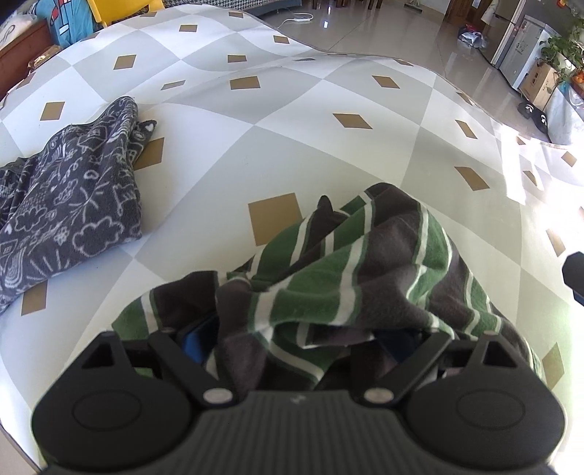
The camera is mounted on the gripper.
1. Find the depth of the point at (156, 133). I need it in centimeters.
Approximately 27.0 centimeters
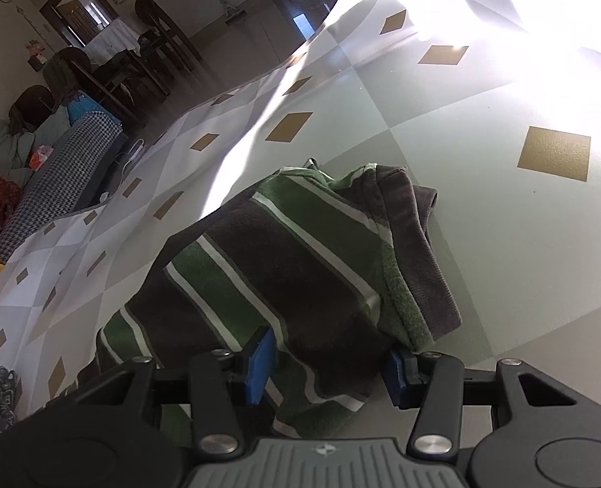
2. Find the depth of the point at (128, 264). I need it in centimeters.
Approximately 38.2 centimeters
